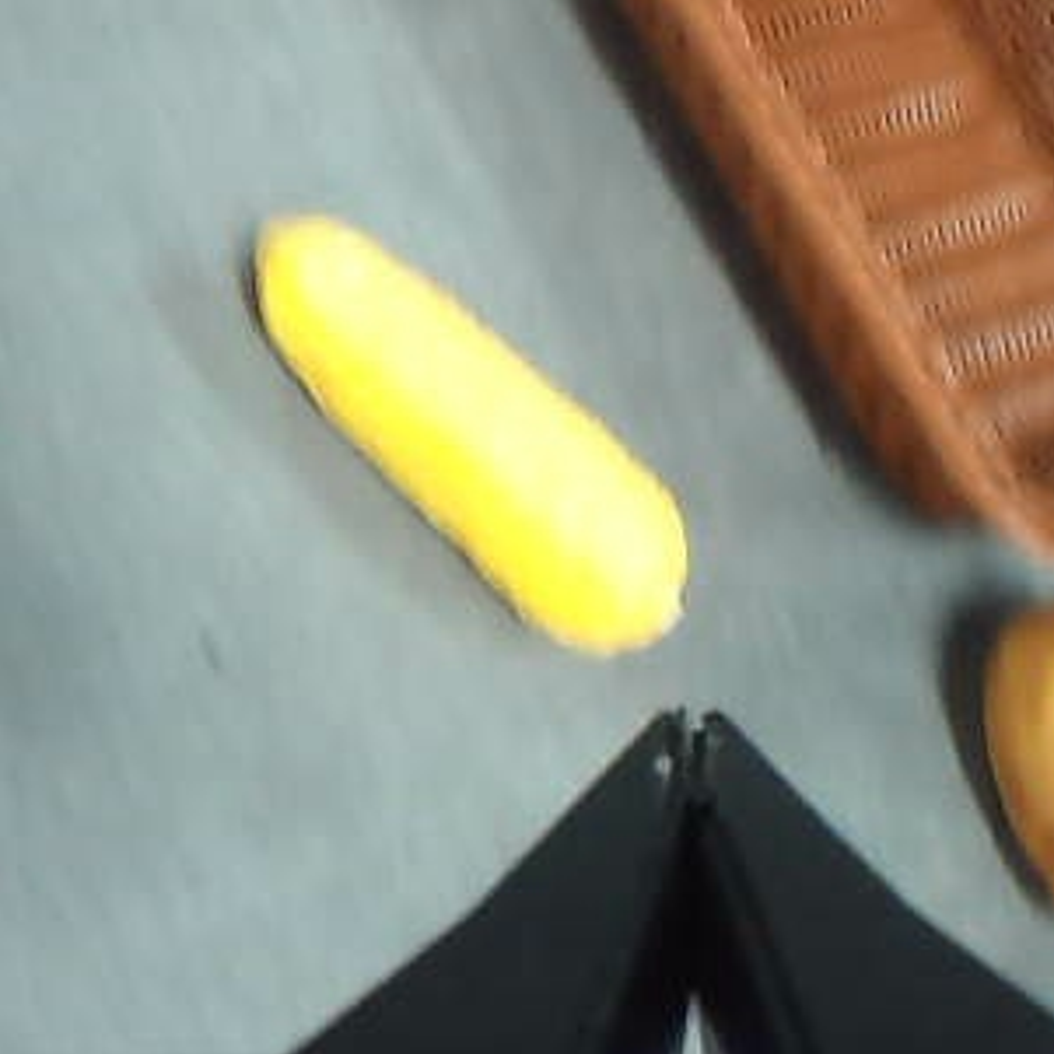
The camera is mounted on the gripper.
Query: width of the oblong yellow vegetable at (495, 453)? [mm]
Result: 43
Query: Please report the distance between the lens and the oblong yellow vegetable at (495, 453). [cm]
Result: 37.7
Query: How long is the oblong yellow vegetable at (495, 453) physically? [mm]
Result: 141
